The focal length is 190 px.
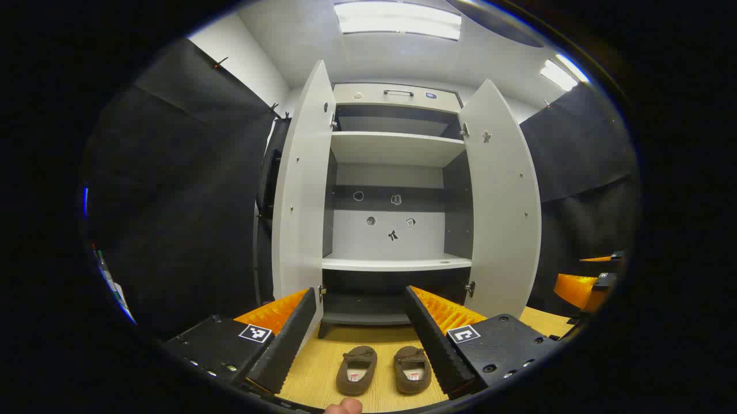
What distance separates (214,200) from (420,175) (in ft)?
3.164

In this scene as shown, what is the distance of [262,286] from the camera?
2.840 feet

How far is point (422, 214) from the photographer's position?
2.667 feet

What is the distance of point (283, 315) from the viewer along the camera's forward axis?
0.304 ft

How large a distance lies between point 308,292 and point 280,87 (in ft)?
8.065

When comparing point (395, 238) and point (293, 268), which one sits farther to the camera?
point (395, 238)

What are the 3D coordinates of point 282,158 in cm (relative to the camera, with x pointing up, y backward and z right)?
(9.9, -27.6, -14.2)

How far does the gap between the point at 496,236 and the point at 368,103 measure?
0.682m

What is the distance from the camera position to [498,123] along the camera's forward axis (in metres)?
0.340

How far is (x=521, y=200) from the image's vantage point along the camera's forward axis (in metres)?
0.302

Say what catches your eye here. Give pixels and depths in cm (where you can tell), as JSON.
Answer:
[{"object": "wooden floor", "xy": [314, 368]}, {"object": "shoe cabinet", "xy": [396, 196], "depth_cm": 81.9}]

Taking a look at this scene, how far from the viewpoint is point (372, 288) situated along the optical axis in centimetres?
74.2

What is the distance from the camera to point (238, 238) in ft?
2.478

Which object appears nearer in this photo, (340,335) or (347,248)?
(340,335)

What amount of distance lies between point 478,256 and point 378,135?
1.834ft

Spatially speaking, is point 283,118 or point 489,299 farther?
point 283,118

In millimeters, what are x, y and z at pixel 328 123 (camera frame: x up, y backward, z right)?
(316, -526, -123)

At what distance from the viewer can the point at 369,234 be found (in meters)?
0.806
